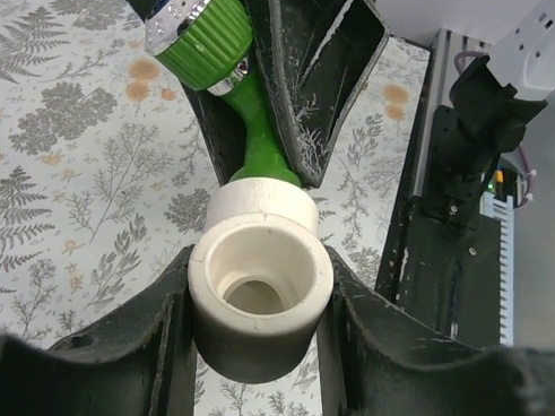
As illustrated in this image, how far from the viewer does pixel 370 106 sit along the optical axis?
2.039 ft

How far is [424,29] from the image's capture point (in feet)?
2.53

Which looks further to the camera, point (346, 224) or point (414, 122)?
point (414, 122)

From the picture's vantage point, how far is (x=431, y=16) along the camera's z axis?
749mm

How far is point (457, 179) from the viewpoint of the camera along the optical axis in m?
0.55

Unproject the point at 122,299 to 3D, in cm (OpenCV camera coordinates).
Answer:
(-14.6, 8.5, 41.4)

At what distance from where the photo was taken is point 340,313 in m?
0.10

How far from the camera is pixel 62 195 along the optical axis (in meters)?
0.46

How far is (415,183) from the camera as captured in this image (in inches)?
21.95

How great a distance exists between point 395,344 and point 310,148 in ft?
0.33

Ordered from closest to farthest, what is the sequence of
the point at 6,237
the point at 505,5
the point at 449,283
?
the point at 6,237, the point at 449,283, the point at 505,5

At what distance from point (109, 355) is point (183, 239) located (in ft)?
1.31

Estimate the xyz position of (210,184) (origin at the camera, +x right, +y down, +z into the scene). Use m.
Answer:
(-0.076, -0.026, 0.501)

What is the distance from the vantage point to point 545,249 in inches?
21.12

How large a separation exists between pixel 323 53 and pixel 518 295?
1.421 feet

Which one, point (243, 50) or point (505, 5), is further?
point (505, 5)

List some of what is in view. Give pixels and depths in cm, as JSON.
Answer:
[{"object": "green faucet", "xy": [202, 42], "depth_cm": 15.4}, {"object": "white elbow fitting", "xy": [259, 291], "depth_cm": 12.0}]
